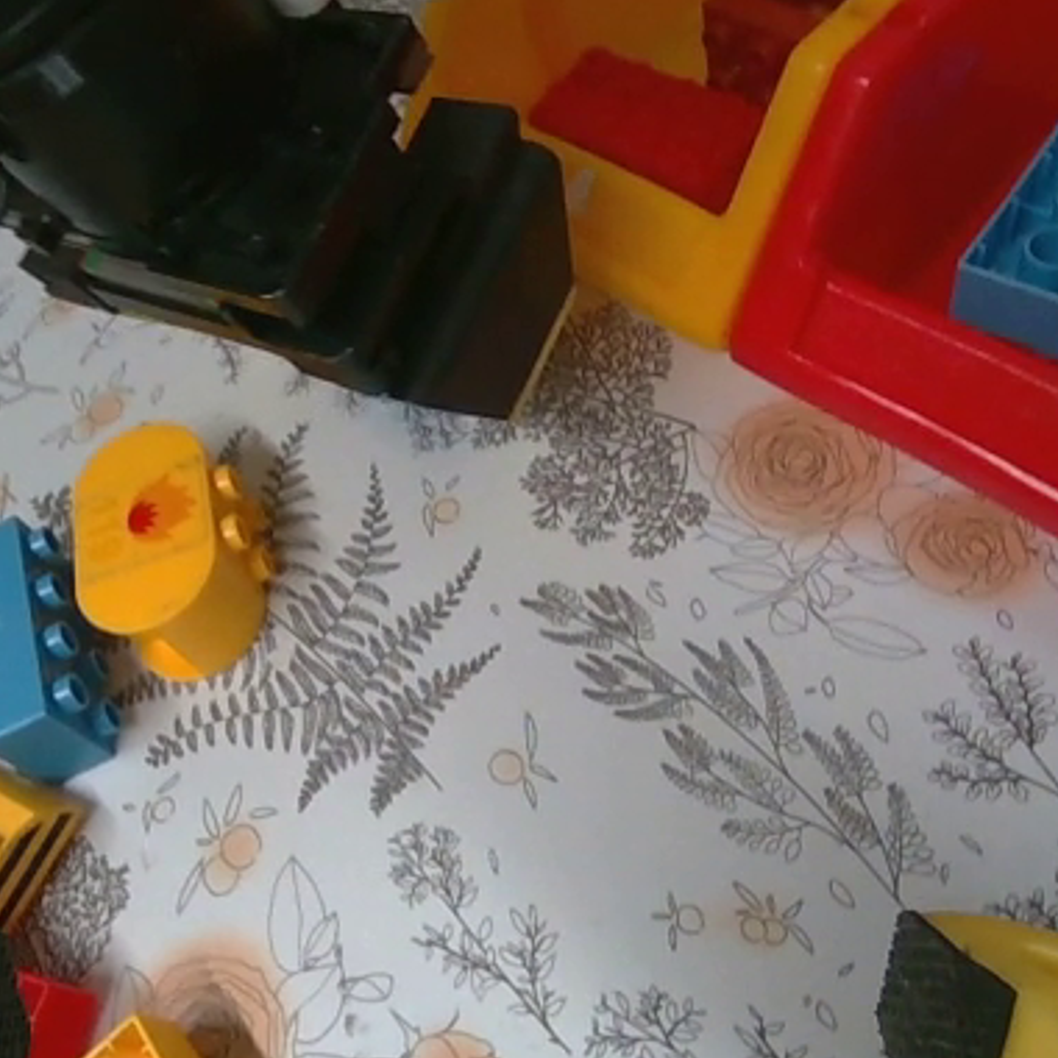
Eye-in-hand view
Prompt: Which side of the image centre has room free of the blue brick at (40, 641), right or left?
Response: Right.

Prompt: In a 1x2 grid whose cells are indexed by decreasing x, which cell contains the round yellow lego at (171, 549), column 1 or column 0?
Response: Column 1.

